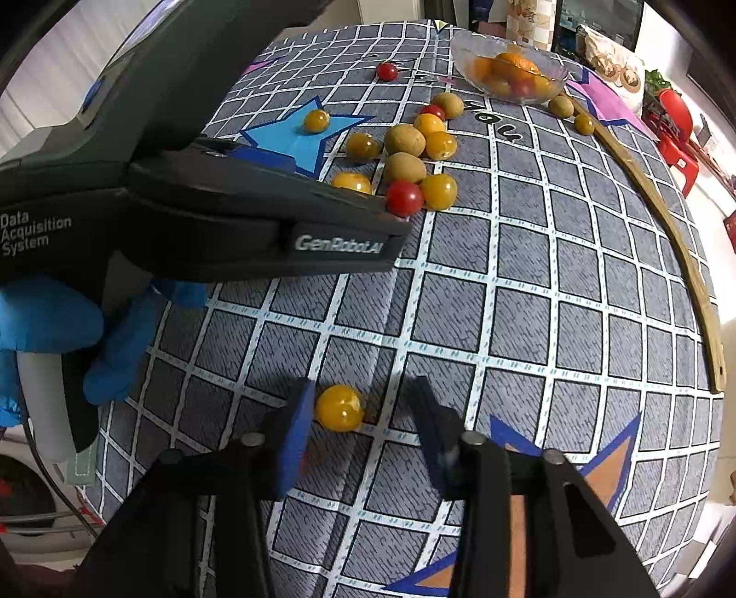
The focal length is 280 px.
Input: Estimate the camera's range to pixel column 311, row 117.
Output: around 0.185m
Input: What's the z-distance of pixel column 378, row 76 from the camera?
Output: around 0.219m
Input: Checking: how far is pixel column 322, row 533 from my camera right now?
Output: around 0.106m
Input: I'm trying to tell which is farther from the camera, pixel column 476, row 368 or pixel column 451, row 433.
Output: pixel column 476, row 368
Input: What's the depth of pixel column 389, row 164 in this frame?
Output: around 0.151m
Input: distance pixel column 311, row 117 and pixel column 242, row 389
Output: around 0.205m
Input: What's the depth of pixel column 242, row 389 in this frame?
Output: around 0.137m
